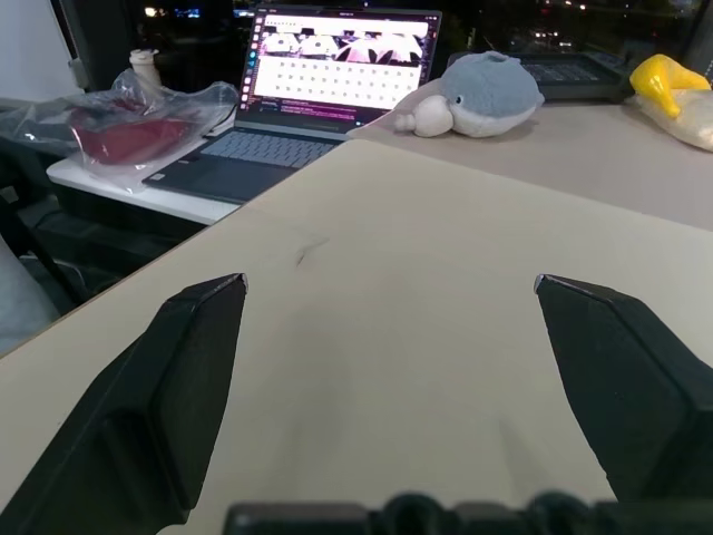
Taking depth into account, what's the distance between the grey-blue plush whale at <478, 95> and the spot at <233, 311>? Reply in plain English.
Going straight from the grey-blue plush whale at <478, 95> to the spot at <233, 311> covers 12.5 inches.
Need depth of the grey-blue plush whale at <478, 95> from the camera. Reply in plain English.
The grey-blue plush whale at <478, 95> lies at roughly 13.8 inches from the camera.
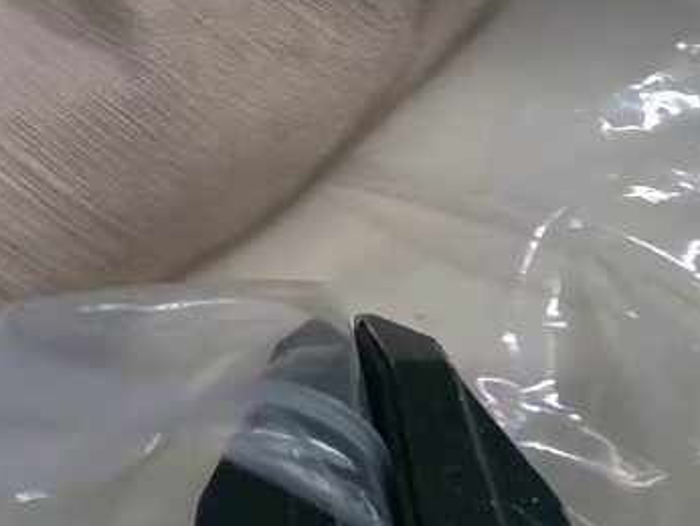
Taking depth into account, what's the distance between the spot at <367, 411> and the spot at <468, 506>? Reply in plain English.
Going straight from the spot at <367, 411> to the spot at <468, 506> covers 0.6 inches.
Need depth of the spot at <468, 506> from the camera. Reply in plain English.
The spot at <468, 506> lies at roughly 2.6 inches from the camera.
